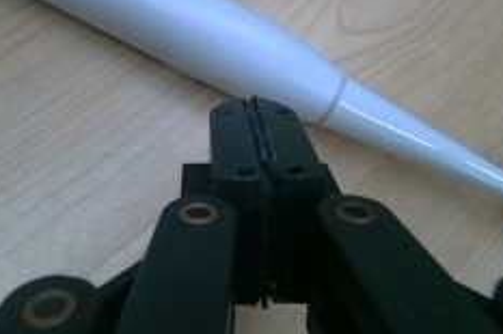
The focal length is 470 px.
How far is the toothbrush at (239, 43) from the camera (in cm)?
13.2
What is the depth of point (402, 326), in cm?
5.0
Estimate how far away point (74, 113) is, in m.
0.132
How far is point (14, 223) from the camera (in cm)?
11.9
